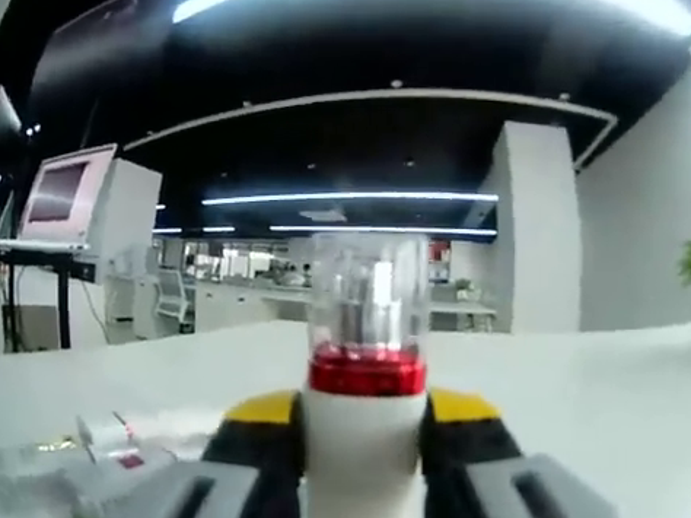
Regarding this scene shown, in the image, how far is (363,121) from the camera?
3.055 metres

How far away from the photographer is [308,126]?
10.547ft

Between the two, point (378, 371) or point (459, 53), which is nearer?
point (378, 371)

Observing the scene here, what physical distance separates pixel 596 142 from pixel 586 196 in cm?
80.7

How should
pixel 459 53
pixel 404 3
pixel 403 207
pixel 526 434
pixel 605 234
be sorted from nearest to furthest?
pixel 526 434, pixel 404 3, pixel 459 53, pixel 605 234, pixel 403 207

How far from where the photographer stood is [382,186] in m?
4.479

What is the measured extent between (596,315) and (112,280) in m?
6.056

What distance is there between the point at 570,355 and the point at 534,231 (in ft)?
7.885

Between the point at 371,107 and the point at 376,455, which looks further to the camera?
the point at 371,107

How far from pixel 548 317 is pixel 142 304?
14.503 feet

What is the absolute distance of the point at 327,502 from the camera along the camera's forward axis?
0.089 metres

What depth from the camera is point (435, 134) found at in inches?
121.74

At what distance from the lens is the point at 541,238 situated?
2.558m

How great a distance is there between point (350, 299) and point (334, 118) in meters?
3.312

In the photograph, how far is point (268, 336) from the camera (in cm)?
78.1

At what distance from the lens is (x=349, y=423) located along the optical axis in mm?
90

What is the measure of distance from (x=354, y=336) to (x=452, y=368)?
53.4cm

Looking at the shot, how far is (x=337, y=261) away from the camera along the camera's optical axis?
0.348 ft

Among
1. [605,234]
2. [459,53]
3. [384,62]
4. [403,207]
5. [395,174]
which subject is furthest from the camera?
[403,207]

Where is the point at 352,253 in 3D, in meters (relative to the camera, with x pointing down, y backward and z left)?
(-0.002, -0.105, -0.002)

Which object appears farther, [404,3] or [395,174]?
[395,174]

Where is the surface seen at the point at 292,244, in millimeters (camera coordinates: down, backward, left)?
(-241, -5020, 876)

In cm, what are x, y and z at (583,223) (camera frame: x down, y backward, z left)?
(-44.1, -293.6, -292.0)
